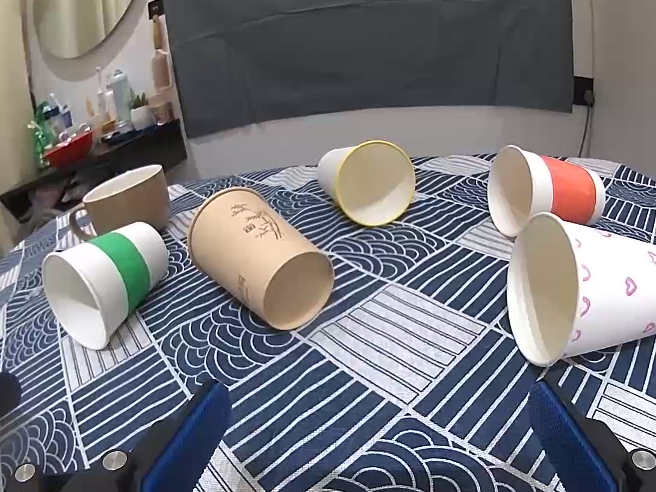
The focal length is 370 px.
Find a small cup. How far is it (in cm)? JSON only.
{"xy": [370, 180], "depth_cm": 31.0}
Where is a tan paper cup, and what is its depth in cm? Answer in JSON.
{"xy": [240, 239], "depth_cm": 20.1}
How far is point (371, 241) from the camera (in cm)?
30.3
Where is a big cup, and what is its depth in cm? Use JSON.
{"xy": [92, 283], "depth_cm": 18.0}
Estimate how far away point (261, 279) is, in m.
0.187
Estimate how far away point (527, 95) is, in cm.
88.1
